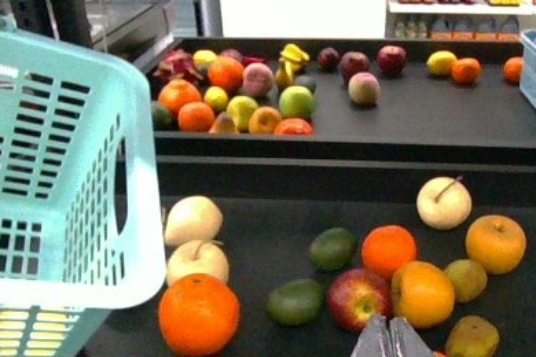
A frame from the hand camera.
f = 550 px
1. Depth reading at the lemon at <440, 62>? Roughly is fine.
155 cm.
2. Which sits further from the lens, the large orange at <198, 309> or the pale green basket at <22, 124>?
The large orange.
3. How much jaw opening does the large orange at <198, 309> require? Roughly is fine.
9 cm.
